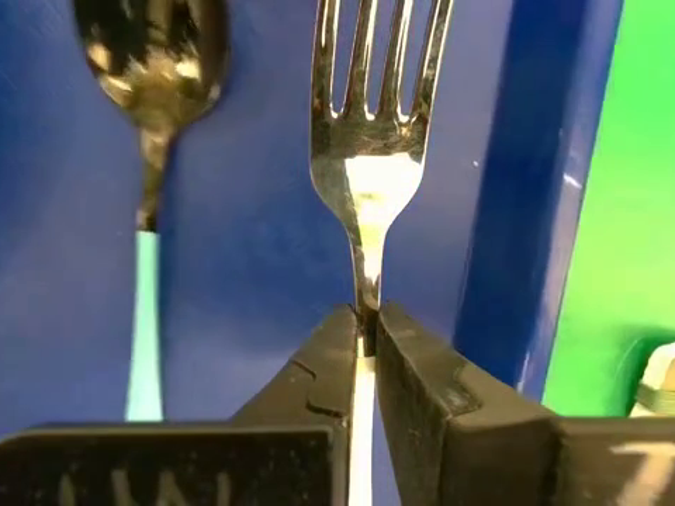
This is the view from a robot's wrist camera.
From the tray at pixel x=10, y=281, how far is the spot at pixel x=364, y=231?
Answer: 10.7 centimetres
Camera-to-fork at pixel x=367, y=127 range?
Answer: 10.2 centimetres
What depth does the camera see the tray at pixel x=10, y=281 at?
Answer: 13.2 centimetres
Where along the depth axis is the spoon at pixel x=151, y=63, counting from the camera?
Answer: 11.7 centimetres
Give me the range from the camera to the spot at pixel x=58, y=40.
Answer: 12.7 centimetres
